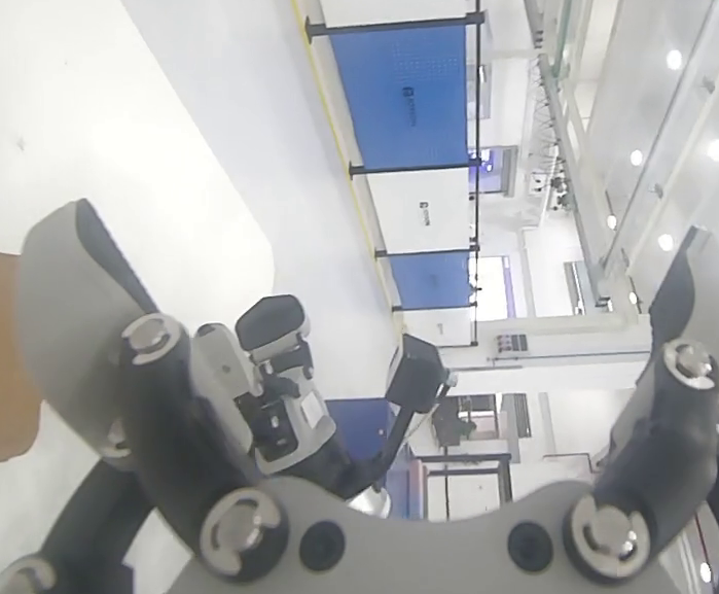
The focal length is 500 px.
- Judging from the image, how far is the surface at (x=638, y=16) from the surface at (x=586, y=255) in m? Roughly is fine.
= 3.3
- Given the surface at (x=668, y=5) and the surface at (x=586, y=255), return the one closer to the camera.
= surface at (x=668, y=5)
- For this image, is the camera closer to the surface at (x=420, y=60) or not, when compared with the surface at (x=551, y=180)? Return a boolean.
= true
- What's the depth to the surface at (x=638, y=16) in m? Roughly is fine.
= 4.6
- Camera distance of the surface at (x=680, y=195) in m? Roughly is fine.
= 5.3
